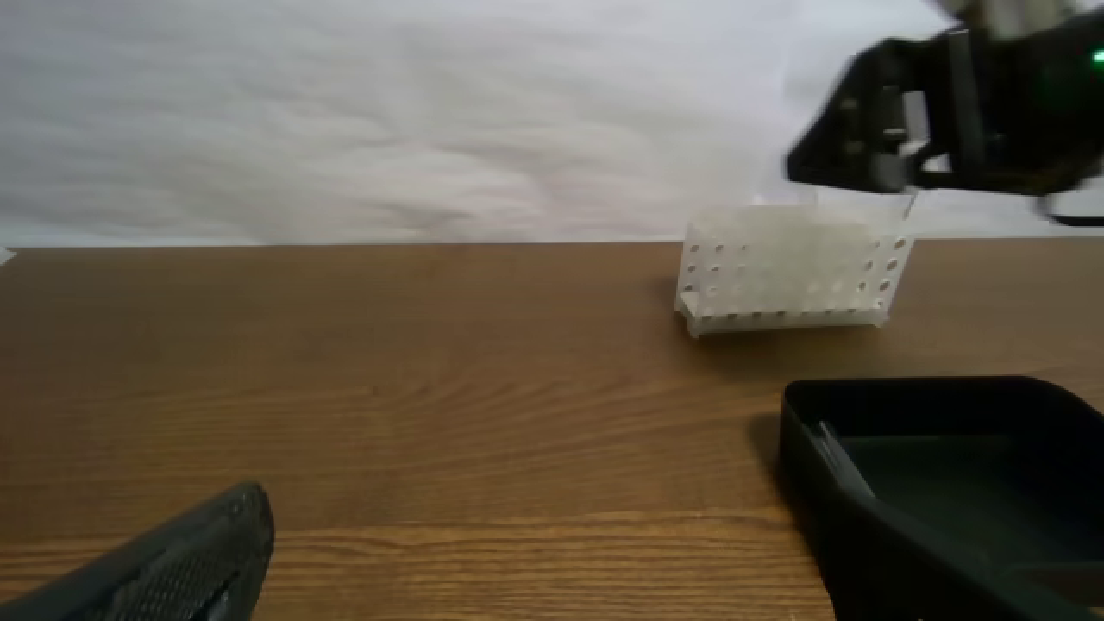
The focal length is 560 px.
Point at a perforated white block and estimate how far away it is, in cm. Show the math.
Pixel: (787, 266)
Edges: (680, 273), (904, 260)
Apparent size = sqrt((904 - 680)^2 + (273 - 260)^2) = 224 px
True size: about 17.9 cm
Depth = focal length * true size / apparent size = 560 * 17.9 / 224 = 44.8 cm
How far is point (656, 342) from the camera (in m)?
0.461
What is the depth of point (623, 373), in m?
0.422
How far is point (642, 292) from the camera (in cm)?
53.4
